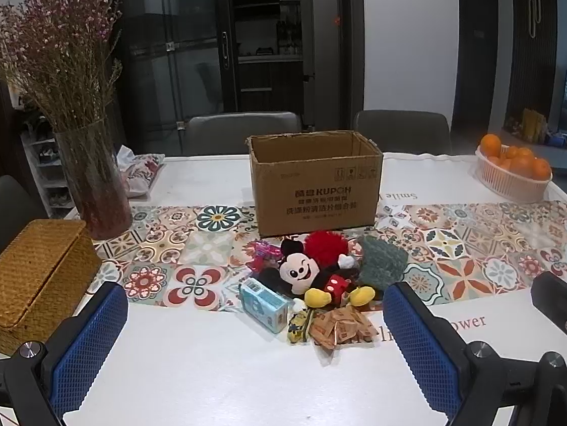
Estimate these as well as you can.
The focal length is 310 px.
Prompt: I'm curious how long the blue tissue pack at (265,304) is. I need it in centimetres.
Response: 7.9 centimetres

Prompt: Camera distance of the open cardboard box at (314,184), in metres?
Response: 0.535 metres

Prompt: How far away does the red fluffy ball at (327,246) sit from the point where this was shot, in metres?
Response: 0.477 metres

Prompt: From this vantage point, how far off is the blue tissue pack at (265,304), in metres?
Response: 0.387 metres

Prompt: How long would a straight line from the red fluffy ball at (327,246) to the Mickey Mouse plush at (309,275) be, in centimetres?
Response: 6.4 centimetres

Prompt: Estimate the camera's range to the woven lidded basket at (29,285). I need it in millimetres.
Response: 359 millimetres

